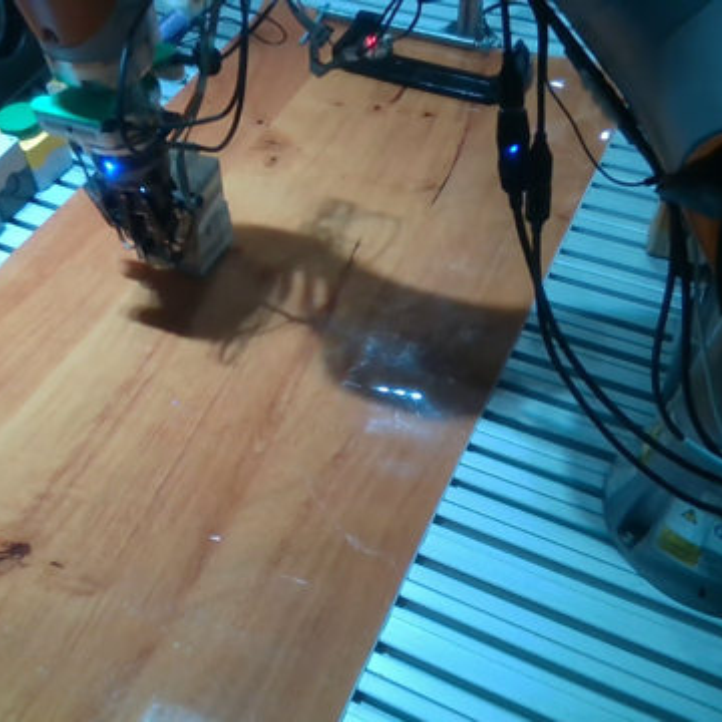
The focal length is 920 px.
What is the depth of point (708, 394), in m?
0.686
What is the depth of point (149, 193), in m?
0.969
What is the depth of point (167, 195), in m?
0.963
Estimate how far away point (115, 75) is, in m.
0.833
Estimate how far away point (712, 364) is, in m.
0.691
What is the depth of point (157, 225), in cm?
99.3
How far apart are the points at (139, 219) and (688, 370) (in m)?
0.614
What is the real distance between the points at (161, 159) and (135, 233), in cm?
12.3
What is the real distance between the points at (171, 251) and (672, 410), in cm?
56.8
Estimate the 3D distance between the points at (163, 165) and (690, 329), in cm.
53.4
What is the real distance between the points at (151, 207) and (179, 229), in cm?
3.7
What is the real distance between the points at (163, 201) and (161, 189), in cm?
1.5
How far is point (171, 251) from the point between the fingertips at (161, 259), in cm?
3.6
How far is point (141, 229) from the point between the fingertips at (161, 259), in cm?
4.3
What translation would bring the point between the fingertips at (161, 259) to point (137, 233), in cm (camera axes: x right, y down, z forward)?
-2.2, -2.6, -2.7
